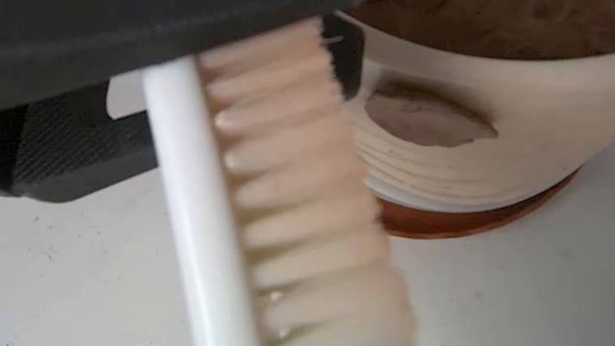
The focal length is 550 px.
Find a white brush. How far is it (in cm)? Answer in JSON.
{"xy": [297, 292], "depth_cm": 7.2}
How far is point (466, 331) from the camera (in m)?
0.283
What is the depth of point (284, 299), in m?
0.071
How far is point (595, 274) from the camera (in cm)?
28.3
